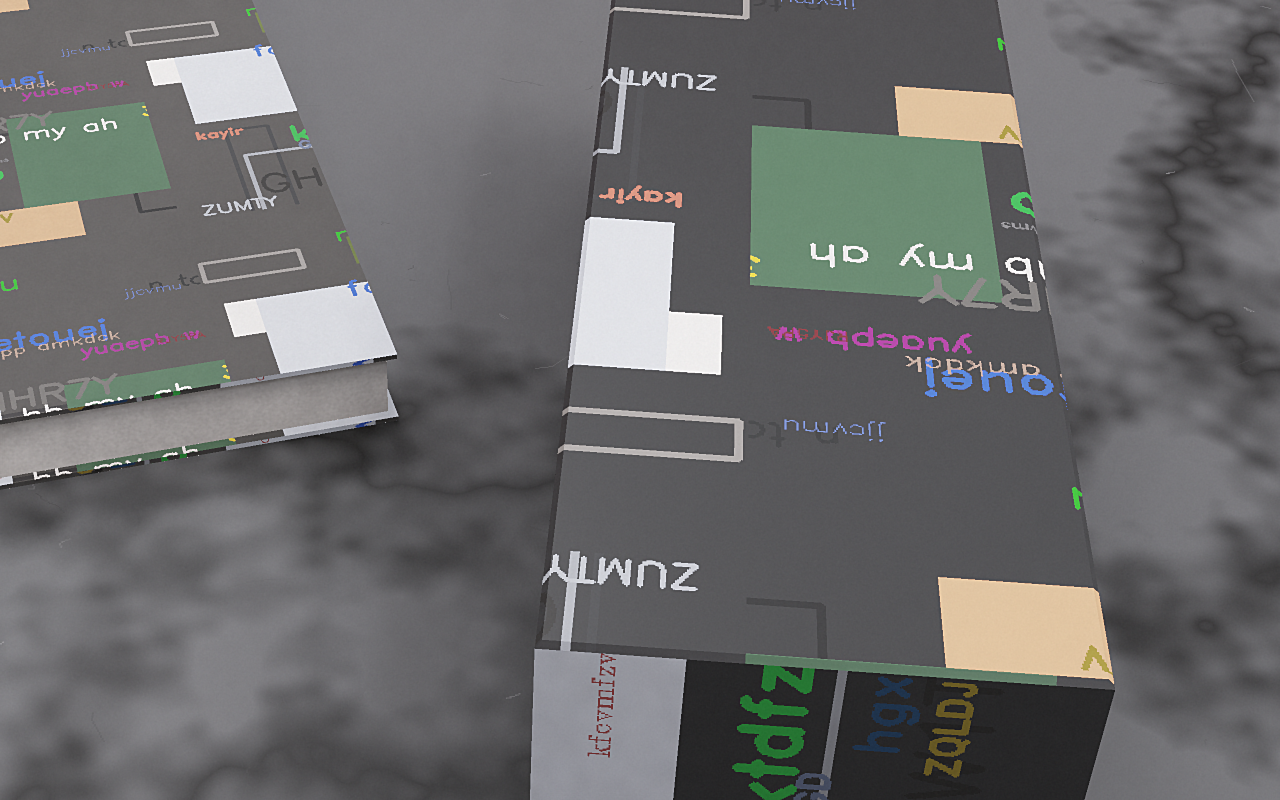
**Question:** In this photo, does the spot at pixel (959, 56) lie less than 20 centimetres from the point the shot was taken from? (yes/no)
**Answer:** No

**Question:** which one closer to camera, the spot at pixel (1018, 383) or the spot at pixel (1123, 360)?
**Answer:** spot at pixel (1018, 383)

**Question:** How far away does the spot at pixel (535, 746) sit from the point where this was shot? In cm, please. Number only.
**Answer:** 26.7

**Question:** is the spot at pixel (1154, 749) more distant from the lens than the spot at pixel (981, 606)
(yes/no)
**Answer:** Yes

**Question:** Tell me the distance between the camera and the spot at pixel (836, 630). In cm, please. Number only.
**Answer:** 26.0

**Question:** Kindly provide the distance between the spot at pixel (535, 746) and the spot at pixel (836, 630). In cm, please. Number only.
**Answer:** 4.1

